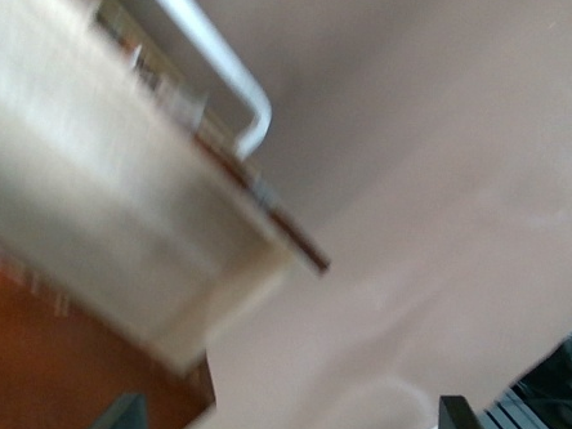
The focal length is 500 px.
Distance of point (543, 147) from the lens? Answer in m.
About 0.563m.
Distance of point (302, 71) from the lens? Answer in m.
About 0.453m.
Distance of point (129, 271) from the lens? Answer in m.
About 0.316m.
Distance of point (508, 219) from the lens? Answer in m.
About 0.591m.
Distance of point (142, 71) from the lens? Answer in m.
About 0.244m.
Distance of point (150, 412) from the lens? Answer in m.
About 0.145m.
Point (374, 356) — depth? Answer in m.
The camera is 0.613m from point (374, 356).
